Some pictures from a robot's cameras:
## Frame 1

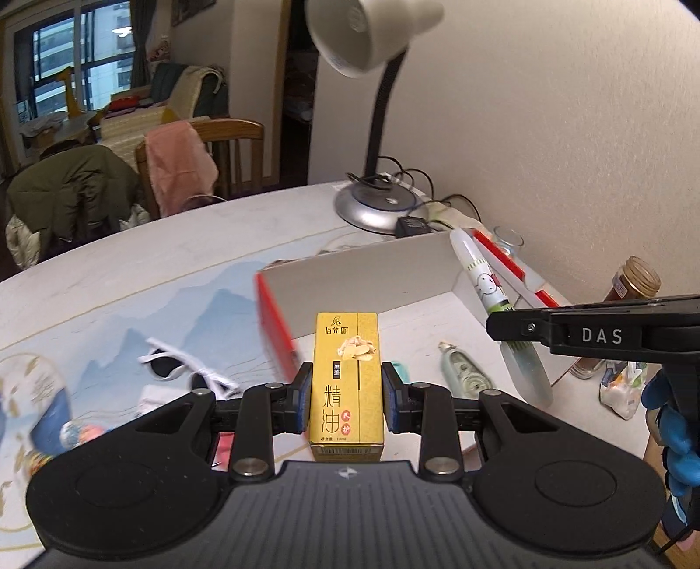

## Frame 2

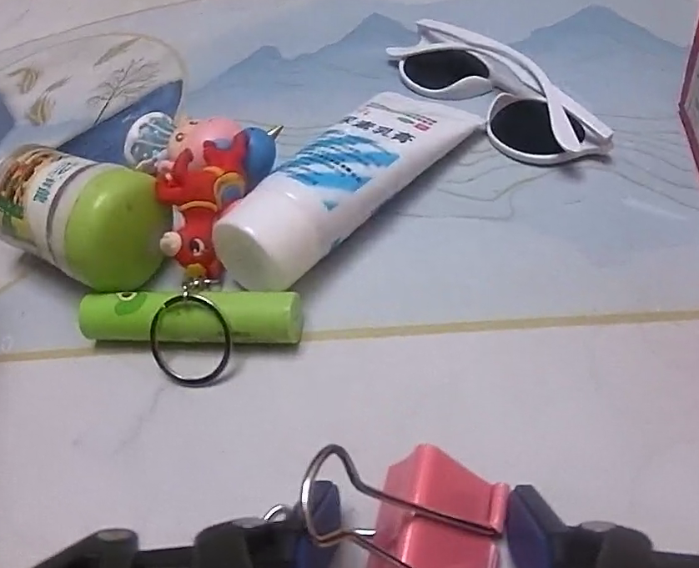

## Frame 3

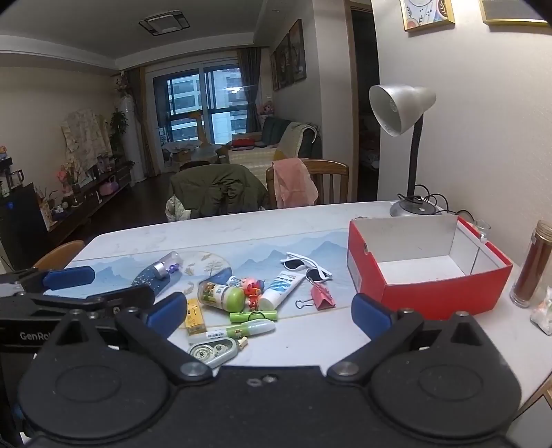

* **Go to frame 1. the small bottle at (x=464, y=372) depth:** 35.0 cm
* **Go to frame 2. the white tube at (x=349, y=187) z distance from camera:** 21.9 cm
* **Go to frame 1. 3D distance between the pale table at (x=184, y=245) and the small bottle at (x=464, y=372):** 45.3 cm
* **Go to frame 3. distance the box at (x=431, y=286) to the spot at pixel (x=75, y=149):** 406.3 cm
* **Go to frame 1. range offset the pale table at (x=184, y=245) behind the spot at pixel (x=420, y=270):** 7.9 cm
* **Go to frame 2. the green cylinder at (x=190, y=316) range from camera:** 20.3 cm
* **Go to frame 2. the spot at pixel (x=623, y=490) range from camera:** 16.2 cm
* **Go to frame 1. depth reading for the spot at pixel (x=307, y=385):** 12.5 cm
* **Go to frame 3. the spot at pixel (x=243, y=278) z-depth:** 54.8 cm
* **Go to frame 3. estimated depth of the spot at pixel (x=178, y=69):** 408.1 cm
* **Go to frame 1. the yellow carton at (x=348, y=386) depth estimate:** 13.3 cm
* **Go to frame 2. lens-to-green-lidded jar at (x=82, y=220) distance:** 20.5 cm
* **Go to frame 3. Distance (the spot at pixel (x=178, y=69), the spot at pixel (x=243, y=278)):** 521.7 cm
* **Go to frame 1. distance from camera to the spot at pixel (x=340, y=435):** 11.9 cm
